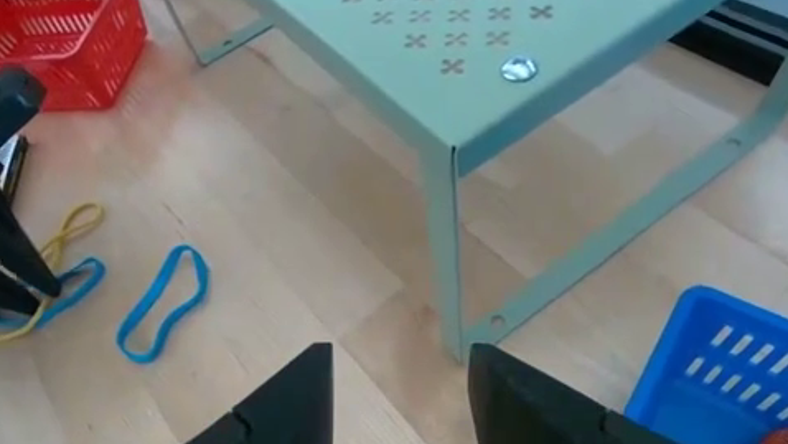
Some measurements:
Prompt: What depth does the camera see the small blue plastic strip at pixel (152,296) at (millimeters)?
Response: Approx. 306 millimeters

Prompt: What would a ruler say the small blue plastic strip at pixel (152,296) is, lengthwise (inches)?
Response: Approx. 2.7 inches

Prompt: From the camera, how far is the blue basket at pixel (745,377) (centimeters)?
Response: Approx. 20.9 centimeters

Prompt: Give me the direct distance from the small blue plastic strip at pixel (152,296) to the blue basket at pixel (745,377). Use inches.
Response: Approx. 11.4 inches

